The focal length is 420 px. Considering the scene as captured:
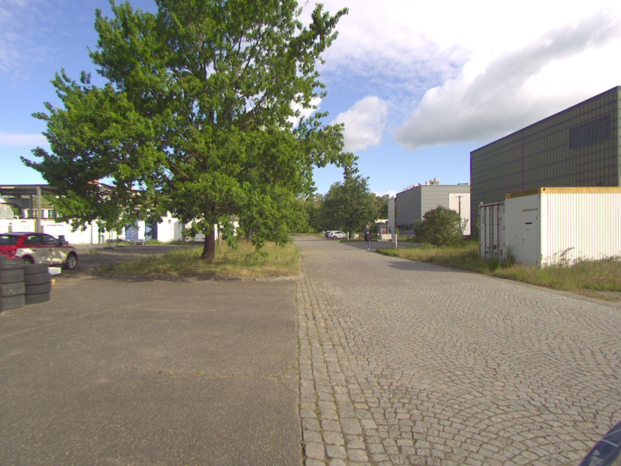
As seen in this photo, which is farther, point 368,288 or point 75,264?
point 75,264

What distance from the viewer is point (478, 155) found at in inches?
1978

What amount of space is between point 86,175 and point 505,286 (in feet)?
40.4

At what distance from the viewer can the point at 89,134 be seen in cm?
1049

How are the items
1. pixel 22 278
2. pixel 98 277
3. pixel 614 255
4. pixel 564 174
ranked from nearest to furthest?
1. pixel 22 278
2. pixel 98 277
3. pixel 614 255
4. pixel 564 174

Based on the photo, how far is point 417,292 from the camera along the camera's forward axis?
10.6 m

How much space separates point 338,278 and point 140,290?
6265mm

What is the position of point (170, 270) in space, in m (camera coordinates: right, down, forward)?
(-4.75, 1.20, 13.95)

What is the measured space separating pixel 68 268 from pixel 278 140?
10243mm

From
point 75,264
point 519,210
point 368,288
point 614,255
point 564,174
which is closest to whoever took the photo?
point 368,288

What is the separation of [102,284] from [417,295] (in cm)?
852

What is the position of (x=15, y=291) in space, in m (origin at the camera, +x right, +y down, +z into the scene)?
(-5.84, 1.13, 7.90)

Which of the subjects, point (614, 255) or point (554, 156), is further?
point (554, 156)

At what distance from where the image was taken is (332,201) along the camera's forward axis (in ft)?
229

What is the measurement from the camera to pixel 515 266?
13881 millimetres

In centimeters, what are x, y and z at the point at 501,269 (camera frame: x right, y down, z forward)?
(628, 116, 1465)

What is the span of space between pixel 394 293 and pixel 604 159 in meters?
27.6

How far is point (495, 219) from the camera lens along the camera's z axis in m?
18.1

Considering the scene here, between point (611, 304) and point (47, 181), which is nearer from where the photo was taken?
point (611, 304)

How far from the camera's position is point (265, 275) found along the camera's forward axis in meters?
13.8

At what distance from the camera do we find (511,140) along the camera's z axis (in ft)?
141

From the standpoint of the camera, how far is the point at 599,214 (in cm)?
1457

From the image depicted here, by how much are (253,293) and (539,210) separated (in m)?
10.3
